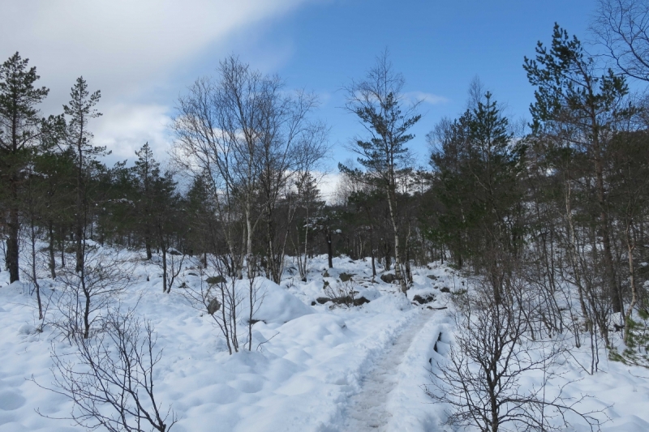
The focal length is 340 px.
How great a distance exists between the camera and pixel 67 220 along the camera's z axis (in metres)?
15.4

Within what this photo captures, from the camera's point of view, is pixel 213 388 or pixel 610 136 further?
pixel 610 136

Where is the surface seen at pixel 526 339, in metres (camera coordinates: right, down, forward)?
(5.80, 3.55, 9.74)

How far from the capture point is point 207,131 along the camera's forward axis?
14.9m

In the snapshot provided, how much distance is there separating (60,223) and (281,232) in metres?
11.4

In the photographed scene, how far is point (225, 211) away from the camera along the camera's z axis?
669 inches

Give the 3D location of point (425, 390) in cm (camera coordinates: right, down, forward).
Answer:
(176, 304, 590)

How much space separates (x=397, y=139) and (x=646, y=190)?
382 inches

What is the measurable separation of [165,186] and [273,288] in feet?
72.3

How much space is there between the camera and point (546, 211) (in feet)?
36.9

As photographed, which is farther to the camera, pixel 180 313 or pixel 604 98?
pixel 180 313

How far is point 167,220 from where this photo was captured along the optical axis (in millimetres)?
20250

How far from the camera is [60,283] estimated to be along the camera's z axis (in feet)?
50.3

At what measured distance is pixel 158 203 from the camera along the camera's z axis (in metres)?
19.9

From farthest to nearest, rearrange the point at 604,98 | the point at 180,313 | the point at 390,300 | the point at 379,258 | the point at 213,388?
the point at 379,258
the point at 390,300
the point at 180,313
the point at 604,98
the point at 213,388

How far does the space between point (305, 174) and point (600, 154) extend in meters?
11.5

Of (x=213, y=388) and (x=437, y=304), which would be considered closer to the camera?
(x=213, y=388)

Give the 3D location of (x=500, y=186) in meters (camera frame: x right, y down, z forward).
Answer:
(7.57, -1.29, 14.53)

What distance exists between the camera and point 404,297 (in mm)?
15938

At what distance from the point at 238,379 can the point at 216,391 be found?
0.59m

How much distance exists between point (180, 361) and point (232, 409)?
2203 mm

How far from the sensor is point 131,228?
2453 centimetres

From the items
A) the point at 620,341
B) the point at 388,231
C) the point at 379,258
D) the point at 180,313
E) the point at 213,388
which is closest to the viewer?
the point at 213,388
